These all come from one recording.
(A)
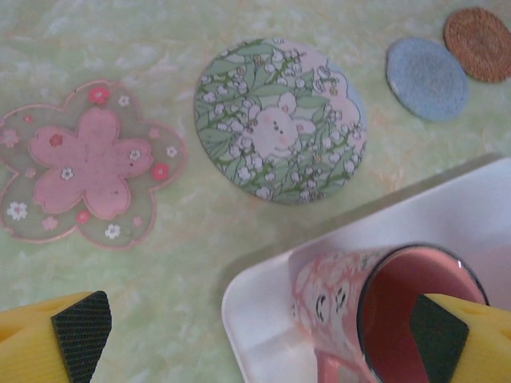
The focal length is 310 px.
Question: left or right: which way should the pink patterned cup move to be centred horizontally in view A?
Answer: left

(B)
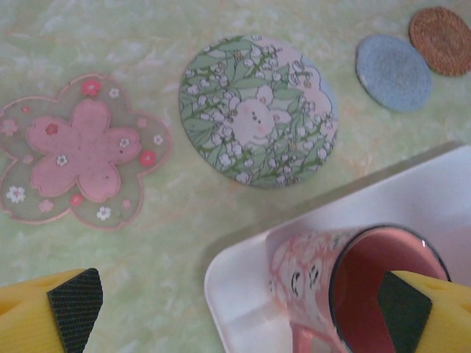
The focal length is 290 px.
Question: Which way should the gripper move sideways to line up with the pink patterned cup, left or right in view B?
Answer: right

